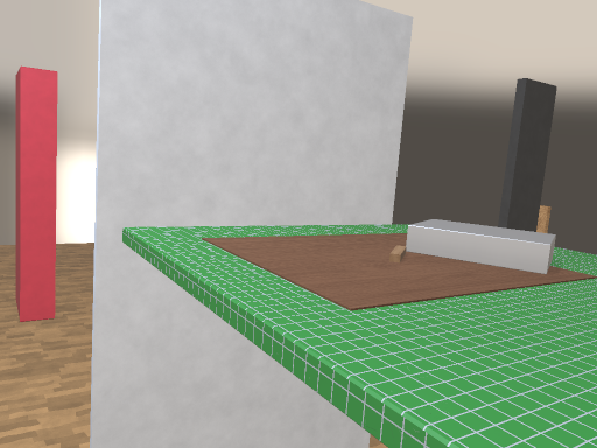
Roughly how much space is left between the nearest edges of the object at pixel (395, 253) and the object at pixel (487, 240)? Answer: 23mm
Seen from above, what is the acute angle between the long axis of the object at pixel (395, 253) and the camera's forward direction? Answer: 18°
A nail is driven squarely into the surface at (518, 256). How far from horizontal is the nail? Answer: 0°
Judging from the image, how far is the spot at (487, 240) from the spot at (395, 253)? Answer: 149mm
